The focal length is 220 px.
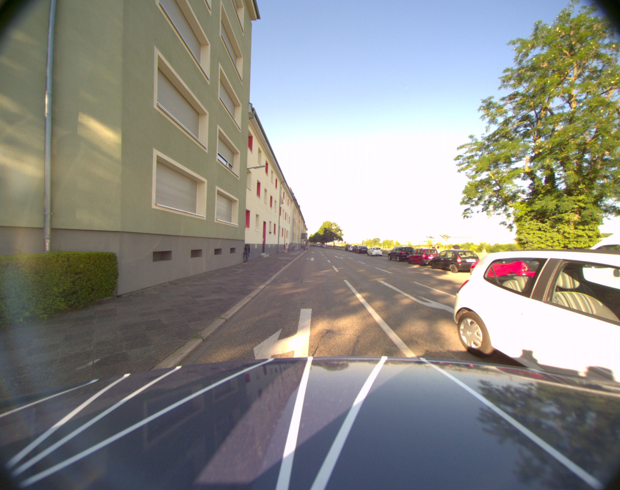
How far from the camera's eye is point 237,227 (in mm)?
13513

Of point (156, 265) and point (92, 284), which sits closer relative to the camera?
point (92, 284)

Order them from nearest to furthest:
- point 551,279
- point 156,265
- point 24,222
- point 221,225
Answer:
point 551,279 < point 24,222 < point 156,265 < point 221,225

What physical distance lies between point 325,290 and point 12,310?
22.2 ft

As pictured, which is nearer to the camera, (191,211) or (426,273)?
(191,211)

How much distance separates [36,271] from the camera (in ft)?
11.9

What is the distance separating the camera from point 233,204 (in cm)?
1335

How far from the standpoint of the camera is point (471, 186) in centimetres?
1580

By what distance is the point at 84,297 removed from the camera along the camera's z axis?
14.5 feet

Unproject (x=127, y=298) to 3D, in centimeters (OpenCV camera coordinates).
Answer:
(-476, 140, 571)

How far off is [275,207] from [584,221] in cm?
2602

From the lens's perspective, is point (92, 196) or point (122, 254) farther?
point (122, 254)

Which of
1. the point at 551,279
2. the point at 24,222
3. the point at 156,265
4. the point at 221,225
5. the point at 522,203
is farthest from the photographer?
the point at 522,203

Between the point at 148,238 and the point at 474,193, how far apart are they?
60.9 feet

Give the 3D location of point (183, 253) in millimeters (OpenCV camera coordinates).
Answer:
(-4684, 309, 8080)

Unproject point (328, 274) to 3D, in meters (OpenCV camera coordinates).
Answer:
(1.00, 1.59, 11.71)

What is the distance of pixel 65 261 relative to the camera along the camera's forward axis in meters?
4.34

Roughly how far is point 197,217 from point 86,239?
14.6 ft

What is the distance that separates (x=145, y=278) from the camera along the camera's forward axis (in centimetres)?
630

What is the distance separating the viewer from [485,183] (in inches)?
651

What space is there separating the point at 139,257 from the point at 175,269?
163 cm

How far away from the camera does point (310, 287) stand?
8.40 meters

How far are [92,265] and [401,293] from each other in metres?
8.33
